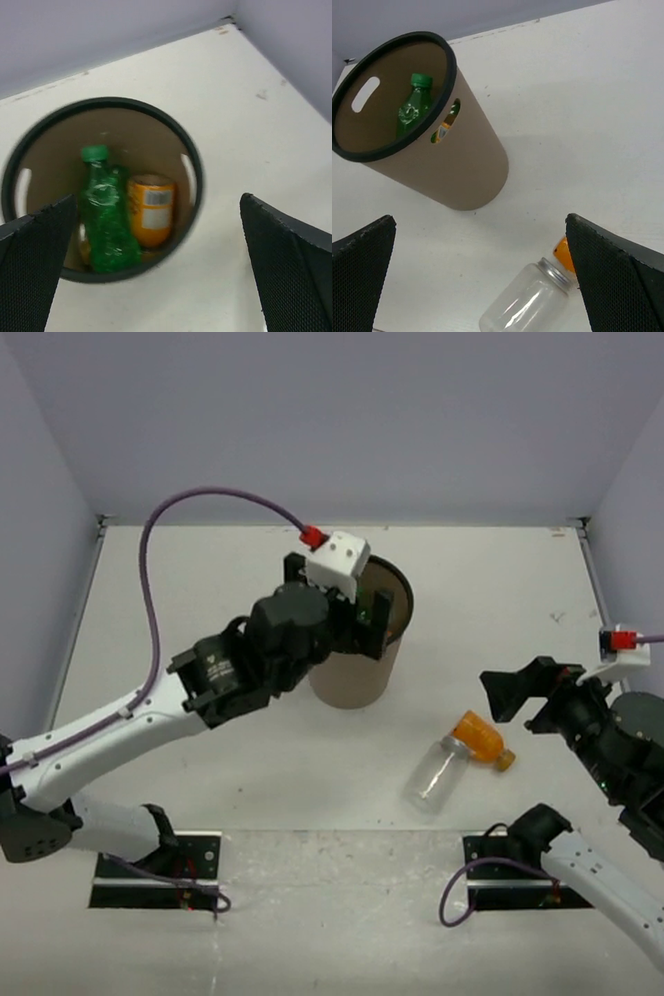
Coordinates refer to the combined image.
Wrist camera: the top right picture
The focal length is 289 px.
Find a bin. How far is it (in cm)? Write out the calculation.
Position in the image: (455, 168)
Edges: (360, 163), (477, 101)
Apparent size = sqrt((477 - 360)^2 + (163 - 101)^2) = 132 px
Physical size: about 16.5 cm
Depth = focal length * physical size / apparent size = 289 * 16.5 / 132 = 36.1 cm
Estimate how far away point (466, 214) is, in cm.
52.6
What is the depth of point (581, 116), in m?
0.511
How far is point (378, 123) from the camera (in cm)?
44.8
